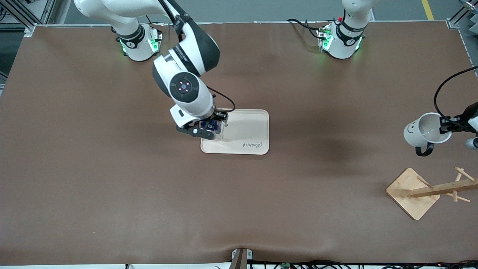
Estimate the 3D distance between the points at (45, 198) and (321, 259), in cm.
115.8
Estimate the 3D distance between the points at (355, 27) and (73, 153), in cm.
137.8
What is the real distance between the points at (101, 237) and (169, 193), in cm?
31.2
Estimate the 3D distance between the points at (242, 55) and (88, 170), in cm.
90.5
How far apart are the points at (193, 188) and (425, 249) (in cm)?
94.4
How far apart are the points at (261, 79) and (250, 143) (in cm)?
34.2
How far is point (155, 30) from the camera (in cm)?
133.7
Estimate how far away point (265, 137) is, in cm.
111.9
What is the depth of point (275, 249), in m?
0.947
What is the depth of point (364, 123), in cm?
114.1
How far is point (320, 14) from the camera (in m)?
2.414
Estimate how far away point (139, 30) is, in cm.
116.3
